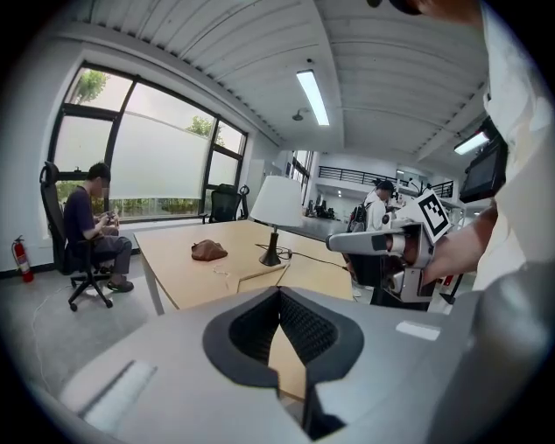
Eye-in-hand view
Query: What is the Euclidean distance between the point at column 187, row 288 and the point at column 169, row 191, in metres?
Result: about 2.42 metres
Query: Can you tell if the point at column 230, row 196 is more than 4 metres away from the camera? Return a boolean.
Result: false
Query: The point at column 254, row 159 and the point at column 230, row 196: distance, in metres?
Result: about 1.32 metres
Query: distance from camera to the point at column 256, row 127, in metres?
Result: about 2.79 metres
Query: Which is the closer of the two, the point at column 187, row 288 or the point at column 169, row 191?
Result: the point at column 187, row 288
